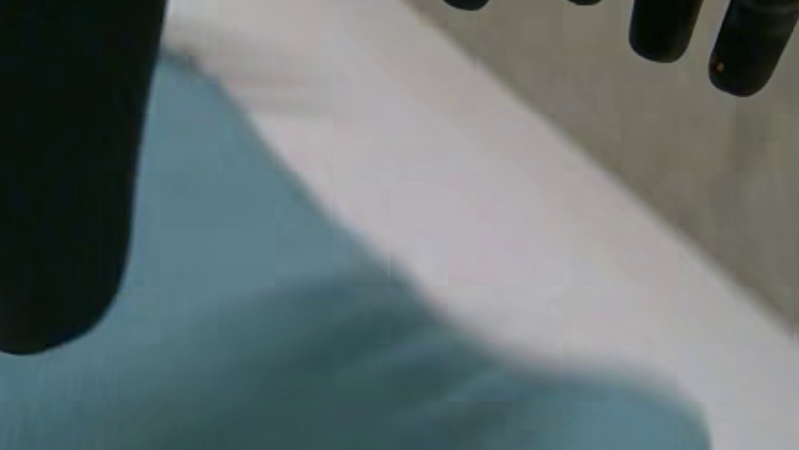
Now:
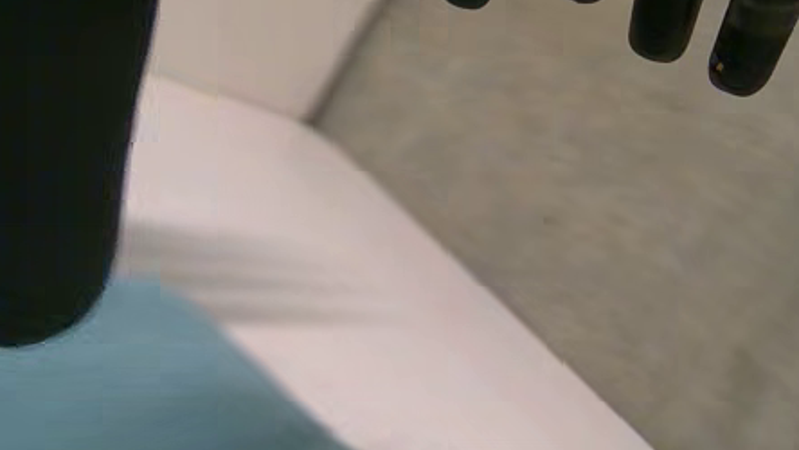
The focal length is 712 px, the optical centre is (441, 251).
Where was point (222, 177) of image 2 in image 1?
out of view
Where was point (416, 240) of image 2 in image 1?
[412, 25]
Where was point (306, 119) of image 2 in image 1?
out of view
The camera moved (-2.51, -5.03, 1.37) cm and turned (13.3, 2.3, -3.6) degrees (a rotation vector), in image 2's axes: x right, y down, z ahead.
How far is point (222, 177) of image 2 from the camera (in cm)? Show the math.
Match in image 1: out of view, so can't triangulate
Depth ≈ 59.8 cm
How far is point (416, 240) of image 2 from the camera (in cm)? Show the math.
Match in image 1: (412, 25)
Lens distortion: small
Without the rotation = (412, 25) rotated by (-13.3, -2.3, 3.6) degrees = (394, 195)
Disparity in y = 195 - 240 = -45 px
Pixels from centre = 195 - 251 = -56 px
Depth = (focal length * move down - pixels from centre * move ahead) / disparity = (712 * (-5.03) - (-56) * 1.37) / (-45) = (-3581.36 - (-76.72)) / (-45) = -3504.64 / (-45) = 77.9 cm
